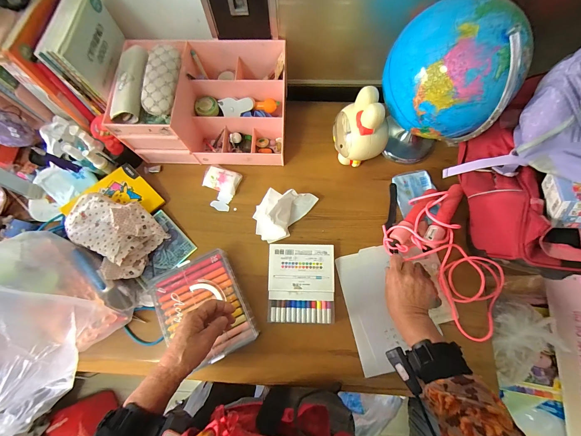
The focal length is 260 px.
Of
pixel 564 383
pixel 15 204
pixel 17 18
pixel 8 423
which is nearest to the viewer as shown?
pixel 8 423

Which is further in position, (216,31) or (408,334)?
(216,31)

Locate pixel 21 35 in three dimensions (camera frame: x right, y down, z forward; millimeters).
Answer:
(-487, -329, 462)

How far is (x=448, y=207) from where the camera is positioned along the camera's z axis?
555mm

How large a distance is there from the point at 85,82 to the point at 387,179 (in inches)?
27.49

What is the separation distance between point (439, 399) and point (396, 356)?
0.092m

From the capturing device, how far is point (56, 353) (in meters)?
0.386

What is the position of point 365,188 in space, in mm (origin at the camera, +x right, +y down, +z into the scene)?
(184, -72, 625)

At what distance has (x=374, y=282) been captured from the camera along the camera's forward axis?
562mm

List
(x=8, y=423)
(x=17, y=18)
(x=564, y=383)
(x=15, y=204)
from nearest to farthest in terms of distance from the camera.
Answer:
1. (x=8, y=423)
2. (x=17, y=18)
3. (x=564, y=383)
4. (x=15, y=204)

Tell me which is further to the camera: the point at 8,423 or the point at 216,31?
the point at 216,31

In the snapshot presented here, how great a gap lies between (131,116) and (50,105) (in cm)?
31.6

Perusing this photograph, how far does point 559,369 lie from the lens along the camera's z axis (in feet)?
1.871

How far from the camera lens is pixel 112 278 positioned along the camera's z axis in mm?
510

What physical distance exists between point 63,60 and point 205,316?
21.32 inches

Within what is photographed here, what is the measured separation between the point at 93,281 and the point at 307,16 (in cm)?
75.2

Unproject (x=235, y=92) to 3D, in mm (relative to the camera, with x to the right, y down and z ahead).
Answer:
(-133, -306, 623)

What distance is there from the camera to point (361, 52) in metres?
0.683

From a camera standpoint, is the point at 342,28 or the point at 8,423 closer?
the point at 8,423

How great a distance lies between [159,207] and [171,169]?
112 millimetres

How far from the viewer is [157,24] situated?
0.625m

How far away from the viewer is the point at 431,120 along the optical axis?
441 millimetres

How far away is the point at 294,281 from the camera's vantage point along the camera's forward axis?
54.3 centimetres
